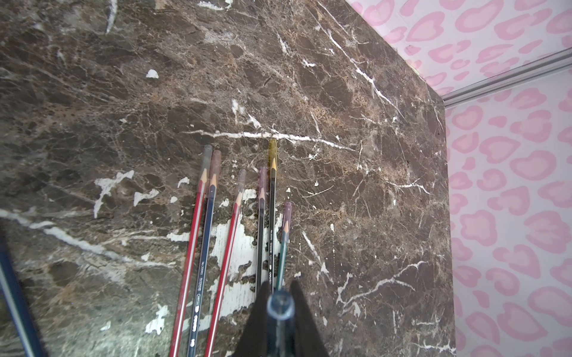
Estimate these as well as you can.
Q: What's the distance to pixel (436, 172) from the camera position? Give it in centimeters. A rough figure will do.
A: 54 cm
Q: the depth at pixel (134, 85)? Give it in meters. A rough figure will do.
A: 0.19 m
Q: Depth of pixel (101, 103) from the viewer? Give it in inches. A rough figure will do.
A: 7 in
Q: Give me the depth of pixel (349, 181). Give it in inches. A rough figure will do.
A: 13 in
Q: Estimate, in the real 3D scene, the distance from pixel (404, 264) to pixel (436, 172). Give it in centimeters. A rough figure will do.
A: 28 cm
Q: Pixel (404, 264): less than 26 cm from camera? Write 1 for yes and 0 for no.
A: 0
